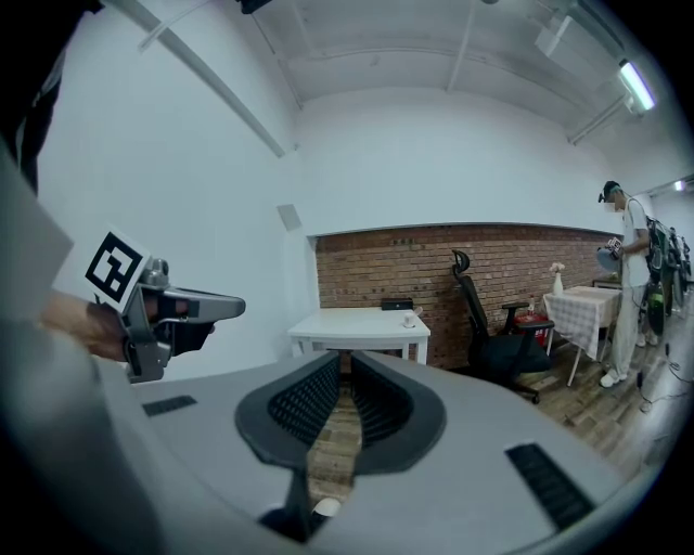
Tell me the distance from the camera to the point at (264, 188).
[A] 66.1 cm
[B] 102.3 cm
[B]
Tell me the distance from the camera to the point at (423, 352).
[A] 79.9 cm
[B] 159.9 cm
[A]
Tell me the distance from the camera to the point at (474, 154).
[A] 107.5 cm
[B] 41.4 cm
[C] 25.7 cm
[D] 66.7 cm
[A]
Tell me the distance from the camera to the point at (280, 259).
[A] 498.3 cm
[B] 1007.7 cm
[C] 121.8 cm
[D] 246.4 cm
[C]
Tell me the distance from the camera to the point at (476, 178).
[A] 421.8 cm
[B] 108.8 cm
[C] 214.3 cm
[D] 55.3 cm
[B]
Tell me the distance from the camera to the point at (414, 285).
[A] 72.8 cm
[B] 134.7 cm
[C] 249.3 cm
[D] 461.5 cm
[B]
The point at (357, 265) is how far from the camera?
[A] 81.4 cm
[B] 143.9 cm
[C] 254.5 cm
[B]
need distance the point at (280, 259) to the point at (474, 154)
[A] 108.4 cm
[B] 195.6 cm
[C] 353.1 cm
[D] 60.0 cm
[B]
